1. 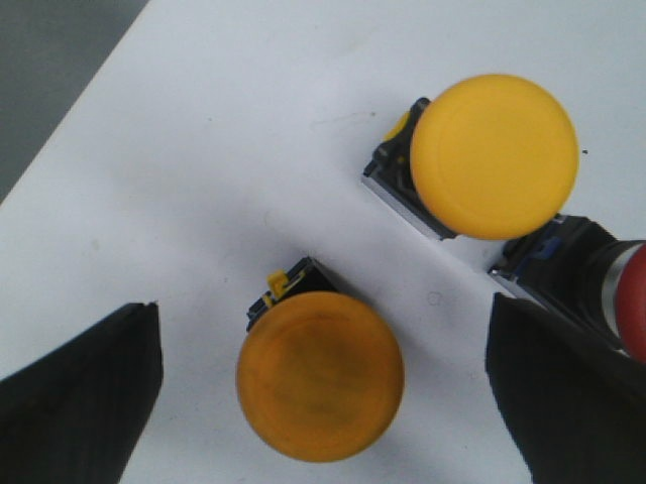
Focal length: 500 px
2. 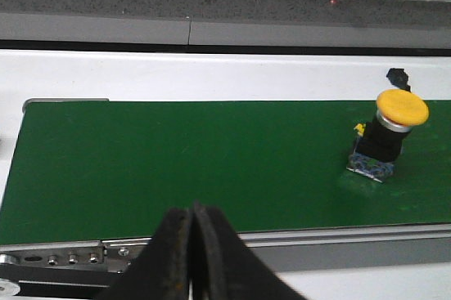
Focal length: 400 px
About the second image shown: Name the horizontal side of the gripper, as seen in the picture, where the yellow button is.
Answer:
Right.
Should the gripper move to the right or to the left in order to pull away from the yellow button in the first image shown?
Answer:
Left.
